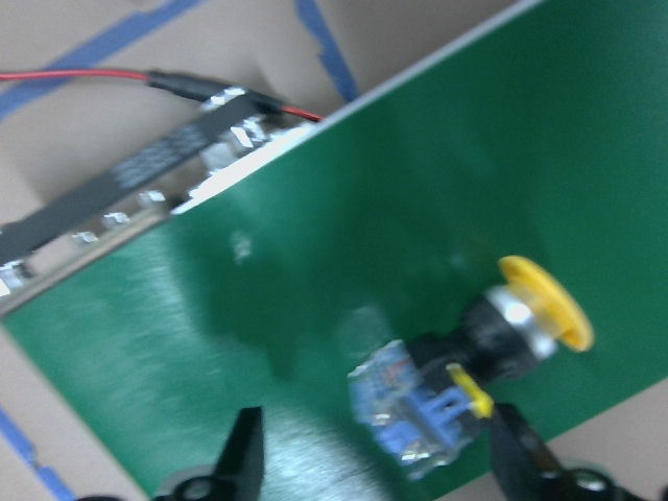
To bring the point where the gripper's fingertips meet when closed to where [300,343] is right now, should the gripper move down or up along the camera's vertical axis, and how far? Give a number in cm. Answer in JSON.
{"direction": "up", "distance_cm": 2.4}

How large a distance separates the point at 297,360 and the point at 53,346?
8.5cm

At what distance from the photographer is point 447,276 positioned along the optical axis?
0.174 metres

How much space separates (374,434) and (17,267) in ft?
0.465

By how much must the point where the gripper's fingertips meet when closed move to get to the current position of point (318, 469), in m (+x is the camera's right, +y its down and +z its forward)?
(-0.019, 0.027, 0.028)

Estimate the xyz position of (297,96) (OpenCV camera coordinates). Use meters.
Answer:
(-0.018, -0.072, 0.224)

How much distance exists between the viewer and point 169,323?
170mm

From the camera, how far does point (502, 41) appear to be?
15.5 cm

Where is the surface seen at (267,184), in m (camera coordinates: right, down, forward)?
(-0.023, -0.023, 0.161)

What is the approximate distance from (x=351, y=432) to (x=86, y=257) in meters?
0.115

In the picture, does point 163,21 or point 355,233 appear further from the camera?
point 163,21

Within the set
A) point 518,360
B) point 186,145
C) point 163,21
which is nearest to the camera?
point 518,360

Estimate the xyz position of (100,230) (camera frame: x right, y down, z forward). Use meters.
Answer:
(-0.084, -0.008, 0.172)

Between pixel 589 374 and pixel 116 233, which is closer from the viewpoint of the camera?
pixel 116 233

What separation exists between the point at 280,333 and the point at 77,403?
0.078 meters

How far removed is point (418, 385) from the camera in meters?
0.156

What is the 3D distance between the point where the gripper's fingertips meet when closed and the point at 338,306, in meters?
0.042

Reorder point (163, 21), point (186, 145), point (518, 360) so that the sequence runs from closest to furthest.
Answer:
point (518, 360)
point (186, 145)
point (163, 21)

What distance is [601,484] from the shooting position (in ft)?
0.340

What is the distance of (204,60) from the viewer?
21.6cm

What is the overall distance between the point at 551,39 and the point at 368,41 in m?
0.089

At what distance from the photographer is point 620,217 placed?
174 mm

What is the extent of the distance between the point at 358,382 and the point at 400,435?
0.029 meters

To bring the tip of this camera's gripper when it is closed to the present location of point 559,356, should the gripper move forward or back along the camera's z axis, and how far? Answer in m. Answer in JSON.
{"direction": "forward", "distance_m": 0.025}

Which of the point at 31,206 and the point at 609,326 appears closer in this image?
the point at 609,326

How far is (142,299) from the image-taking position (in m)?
0.167

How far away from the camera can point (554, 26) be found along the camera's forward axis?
0.511ft
